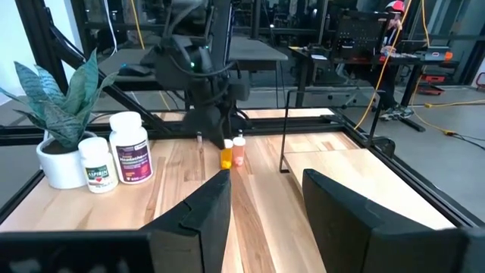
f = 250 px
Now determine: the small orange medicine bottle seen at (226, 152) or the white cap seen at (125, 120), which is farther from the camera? the small orange medicine bottle
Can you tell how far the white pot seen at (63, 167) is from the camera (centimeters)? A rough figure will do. 44cm
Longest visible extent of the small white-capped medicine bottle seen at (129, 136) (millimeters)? 137mm
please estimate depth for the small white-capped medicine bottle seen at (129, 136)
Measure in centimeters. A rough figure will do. 43cm
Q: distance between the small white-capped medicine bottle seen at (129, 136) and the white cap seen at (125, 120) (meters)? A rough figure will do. 0.03m
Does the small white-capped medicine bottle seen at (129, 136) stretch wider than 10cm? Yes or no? no
